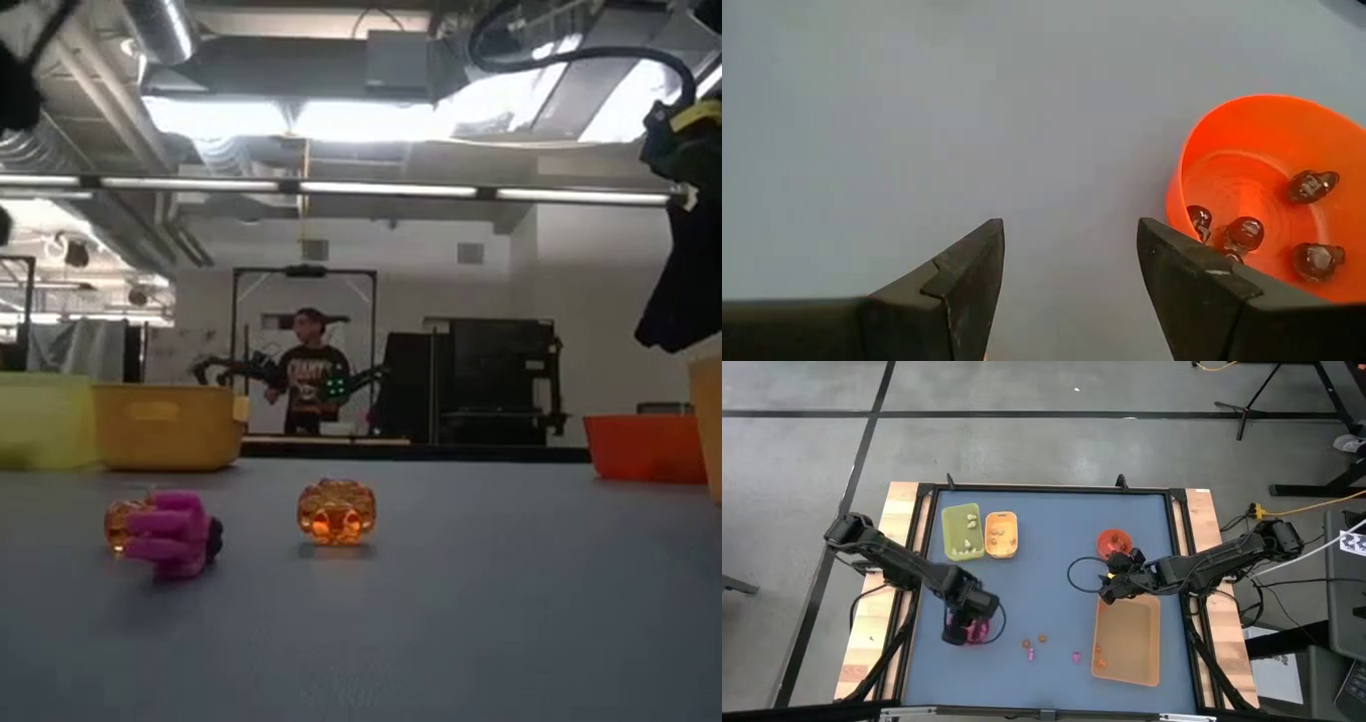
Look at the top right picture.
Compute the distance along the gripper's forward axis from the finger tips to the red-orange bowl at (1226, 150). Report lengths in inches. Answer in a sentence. The approach depth from the fingertips to the red-orange bowl at (1226, 150) is about 4.2 inches.
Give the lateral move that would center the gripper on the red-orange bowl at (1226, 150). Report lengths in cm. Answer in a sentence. With respect to the gripper tips, the lateral displacement of the red-orange bowl at (1226, 150) is 10.6 centimeters to the right.
